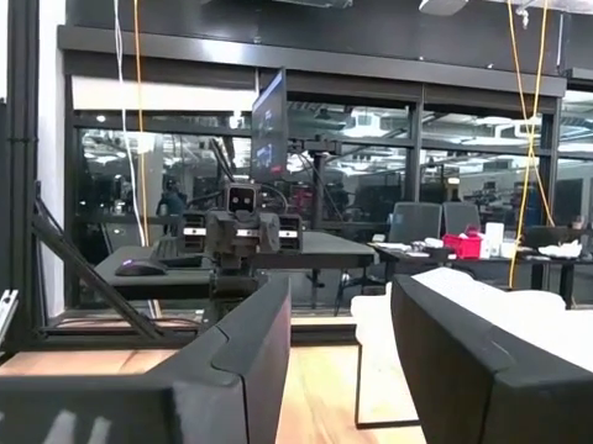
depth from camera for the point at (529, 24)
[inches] Roughly 163.6 in.
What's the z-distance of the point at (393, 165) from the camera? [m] Roughly 4.226 m.
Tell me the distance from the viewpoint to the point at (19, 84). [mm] Roughly 686 mm.
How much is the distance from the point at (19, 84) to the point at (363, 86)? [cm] Roughly 364.6 cm.
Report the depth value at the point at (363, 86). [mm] Roughly 3964 mm.
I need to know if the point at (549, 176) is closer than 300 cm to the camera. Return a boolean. False
